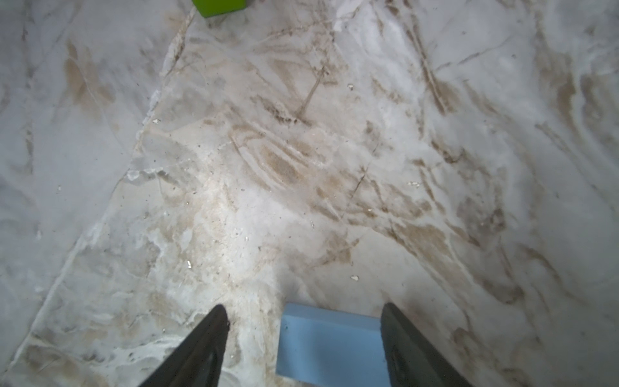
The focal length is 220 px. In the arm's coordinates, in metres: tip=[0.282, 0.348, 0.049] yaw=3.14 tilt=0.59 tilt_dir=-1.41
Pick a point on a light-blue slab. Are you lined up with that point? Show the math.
Light-blue slab: pixel (329, 352)
Where the gripper would land: (308, 291)
Offset right in the picture ≈ 0.012 m
Offset up in the picture ≈ -0.023 m
Picture right, in the arm's axes = (cos(yaw), sin(yaw)) = (cos(3.14), sin(3.14)) = (-1.000, 0.002)
Picture up, in the arm's axes = (-sin(yaw), cos(yaw)) = (-0.002, -1.000)
Move = offset right × picture right + offset up × picture up = 0.012 × (-1.000, 0.002) + (-0.023) × (-0.002, -1.000) = (-0.012, 0.023) m
New position = tip + move = (0.282, 0.348) + (-0.012, 0.023) = (0.270, 0.371) m
Distance to move = √((-0.012)² + 0.023²) = 0.026 m
Lined up (within 0.02 m)? 0.026 ≥ 0.02, so no
